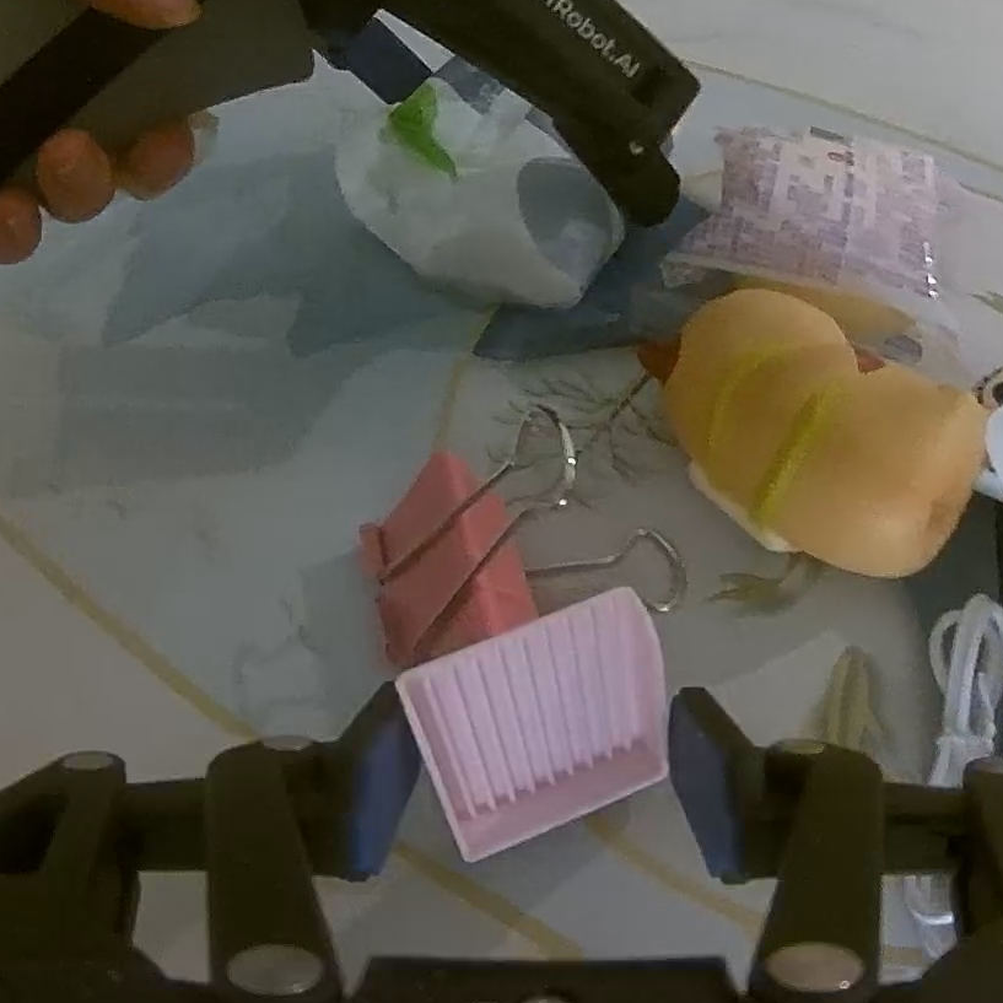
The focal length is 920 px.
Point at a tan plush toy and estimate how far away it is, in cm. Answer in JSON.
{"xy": [813, 452], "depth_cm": 17.0}
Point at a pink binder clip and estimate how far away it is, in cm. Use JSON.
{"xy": [445, 549], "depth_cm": 18.1}
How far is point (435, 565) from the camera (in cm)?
18.2
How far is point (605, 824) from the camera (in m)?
0.170
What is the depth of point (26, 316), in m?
0.270
